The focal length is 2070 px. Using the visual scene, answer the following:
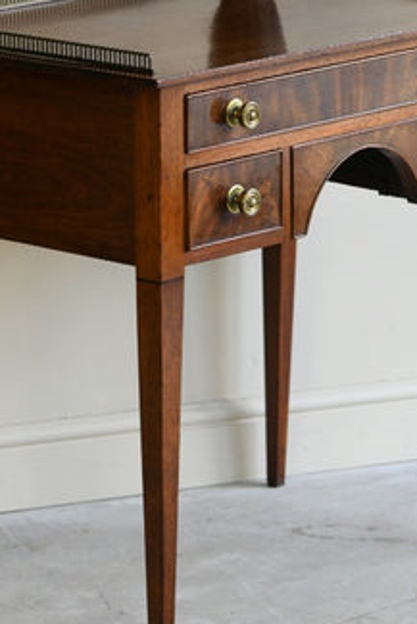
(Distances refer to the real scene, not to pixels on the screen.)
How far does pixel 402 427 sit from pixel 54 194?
4.00 ft

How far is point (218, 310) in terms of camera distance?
12.3 feet

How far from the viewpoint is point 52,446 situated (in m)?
3.65

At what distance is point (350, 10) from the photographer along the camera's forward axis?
10.3ft

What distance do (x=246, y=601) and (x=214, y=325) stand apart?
0.65 m

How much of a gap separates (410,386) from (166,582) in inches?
42.5

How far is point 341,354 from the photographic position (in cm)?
386

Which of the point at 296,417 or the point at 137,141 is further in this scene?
the point at 296,417

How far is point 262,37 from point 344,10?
0.24 meters

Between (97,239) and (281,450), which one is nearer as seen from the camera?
(97,239)

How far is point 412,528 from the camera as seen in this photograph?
3.57m

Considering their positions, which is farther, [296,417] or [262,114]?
[296,417]

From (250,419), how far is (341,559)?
44 centimetres

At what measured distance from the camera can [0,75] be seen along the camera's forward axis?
2919 millimetres

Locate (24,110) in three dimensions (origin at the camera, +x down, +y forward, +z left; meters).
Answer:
(-0.28, 2.91, 0.26)

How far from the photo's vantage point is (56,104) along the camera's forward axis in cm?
286

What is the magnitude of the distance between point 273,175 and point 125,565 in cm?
82

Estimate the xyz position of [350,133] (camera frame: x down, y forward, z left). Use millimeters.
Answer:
(-260, 3007, -207)

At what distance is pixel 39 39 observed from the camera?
2.83 m

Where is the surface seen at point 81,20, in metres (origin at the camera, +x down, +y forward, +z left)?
(-0.43, 3.06, 0.19)

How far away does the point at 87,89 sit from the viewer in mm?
2819
